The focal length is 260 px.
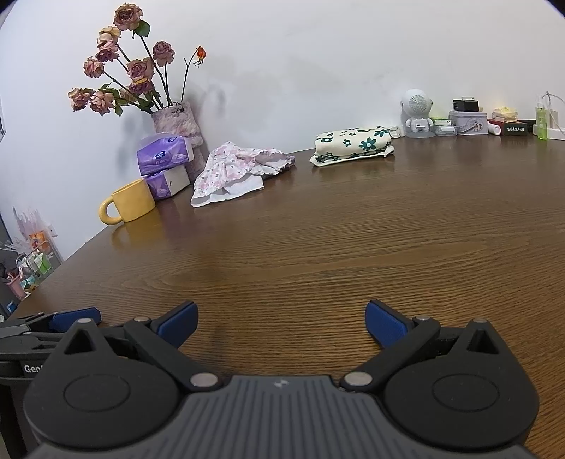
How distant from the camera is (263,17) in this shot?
563mm

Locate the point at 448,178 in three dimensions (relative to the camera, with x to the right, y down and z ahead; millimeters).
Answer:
(238, -86, 316)

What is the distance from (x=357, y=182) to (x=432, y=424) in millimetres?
374

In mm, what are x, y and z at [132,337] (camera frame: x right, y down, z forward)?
(-48, 31, 70)

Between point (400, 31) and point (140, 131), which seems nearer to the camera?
point (400, 31)

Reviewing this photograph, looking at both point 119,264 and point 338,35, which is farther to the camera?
point 338,35

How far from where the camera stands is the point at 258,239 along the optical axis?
0.295 meters

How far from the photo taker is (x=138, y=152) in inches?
23.25

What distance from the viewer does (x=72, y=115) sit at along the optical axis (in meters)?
0.824

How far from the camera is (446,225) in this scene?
22.0cm

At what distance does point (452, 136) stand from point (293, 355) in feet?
2.254

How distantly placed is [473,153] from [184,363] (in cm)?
55.1

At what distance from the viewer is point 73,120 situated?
2.743 ft

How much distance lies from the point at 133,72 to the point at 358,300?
2.393ft

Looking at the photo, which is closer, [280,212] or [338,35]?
[280,212]

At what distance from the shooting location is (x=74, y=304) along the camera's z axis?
10.57 inches

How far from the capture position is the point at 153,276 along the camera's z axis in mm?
280

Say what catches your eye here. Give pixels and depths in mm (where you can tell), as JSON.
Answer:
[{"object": "crumpled pink floral garment", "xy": [236, 167], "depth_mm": 511}, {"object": "yellow mug", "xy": [130, 201], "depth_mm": 539}, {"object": "brown wooden table", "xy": [335, 230], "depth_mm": 270}, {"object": "green bottle", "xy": [540, 118]}]
